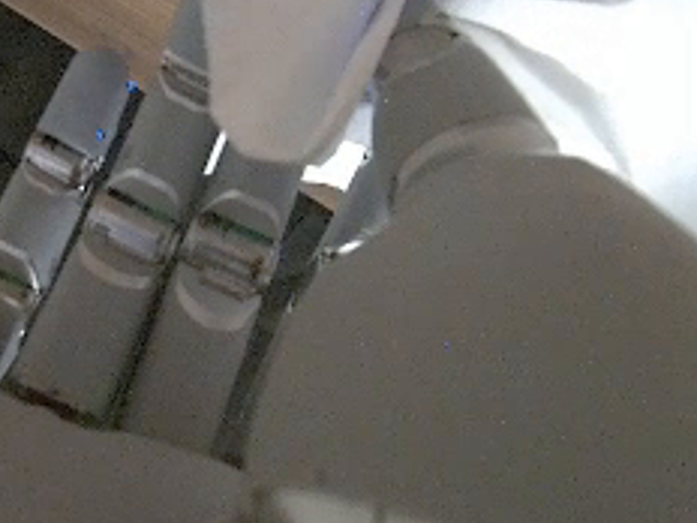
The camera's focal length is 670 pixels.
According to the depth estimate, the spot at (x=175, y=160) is 12.1cm from the camera.
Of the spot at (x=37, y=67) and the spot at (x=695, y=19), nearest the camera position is the spot at (x=695, y=19).
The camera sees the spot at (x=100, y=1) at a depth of 38.5cm.
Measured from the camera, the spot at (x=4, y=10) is 57.3cm away.
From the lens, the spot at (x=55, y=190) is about 12.0cm away.
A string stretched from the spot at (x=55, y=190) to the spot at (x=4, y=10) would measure 56.4cm.
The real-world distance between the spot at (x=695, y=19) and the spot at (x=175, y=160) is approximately 9.4cm.
